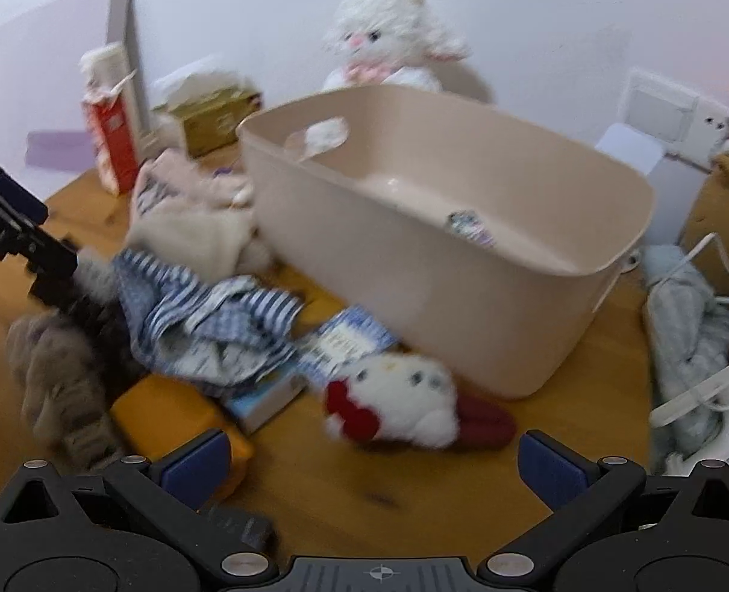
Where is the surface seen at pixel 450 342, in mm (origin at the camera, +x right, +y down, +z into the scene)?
(52, 28, 268)

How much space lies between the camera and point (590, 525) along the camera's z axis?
6.1 centimetres

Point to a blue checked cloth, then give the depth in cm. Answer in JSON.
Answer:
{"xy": [203, 323], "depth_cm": 24.2}

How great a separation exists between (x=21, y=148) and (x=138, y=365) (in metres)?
0.982

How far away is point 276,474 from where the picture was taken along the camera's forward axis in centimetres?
24.1

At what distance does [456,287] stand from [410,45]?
32.4cm

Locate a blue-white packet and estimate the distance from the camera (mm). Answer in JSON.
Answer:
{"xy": [348, 341], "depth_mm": 291}

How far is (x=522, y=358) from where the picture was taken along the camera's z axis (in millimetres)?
240

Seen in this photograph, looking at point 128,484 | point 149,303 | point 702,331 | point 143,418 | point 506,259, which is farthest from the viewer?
point 702,331

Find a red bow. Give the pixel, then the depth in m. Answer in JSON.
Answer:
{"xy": [361, 423], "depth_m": 0.227}

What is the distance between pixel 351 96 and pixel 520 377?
314 mm

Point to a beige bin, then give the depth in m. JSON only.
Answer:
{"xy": [444, 244], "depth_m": 0.223}

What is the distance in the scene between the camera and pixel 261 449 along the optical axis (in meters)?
0.253

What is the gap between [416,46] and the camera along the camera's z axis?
42.7 cm

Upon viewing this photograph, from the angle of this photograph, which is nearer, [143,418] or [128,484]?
[128,484]

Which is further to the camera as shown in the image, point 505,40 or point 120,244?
point 505,40

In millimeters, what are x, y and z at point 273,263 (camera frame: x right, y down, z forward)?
(-76, -28, 371)

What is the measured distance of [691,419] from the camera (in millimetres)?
288

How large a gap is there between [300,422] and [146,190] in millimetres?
290

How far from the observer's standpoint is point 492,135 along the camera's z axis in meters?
0.386

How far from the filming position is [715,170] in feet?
1.188
